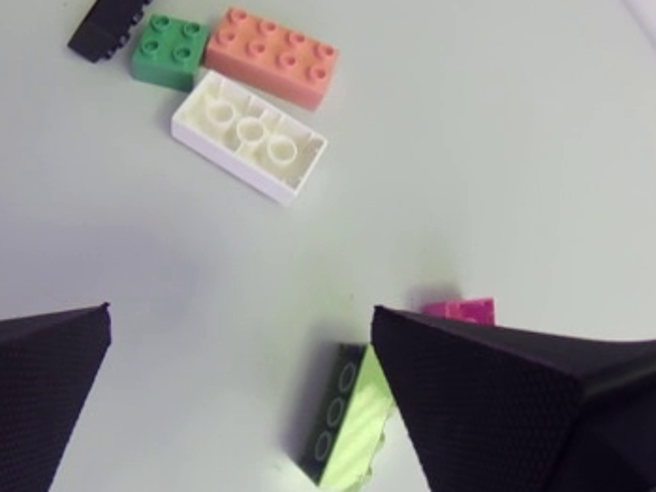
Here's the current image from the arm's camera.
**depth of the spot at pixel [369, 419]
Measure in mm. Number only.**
162

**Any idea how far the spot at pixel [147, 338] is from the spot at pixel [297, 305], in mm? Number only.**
68

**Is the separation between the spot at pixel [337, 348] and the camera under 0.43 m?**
yep

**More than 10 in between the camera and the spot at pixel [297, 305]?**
nope

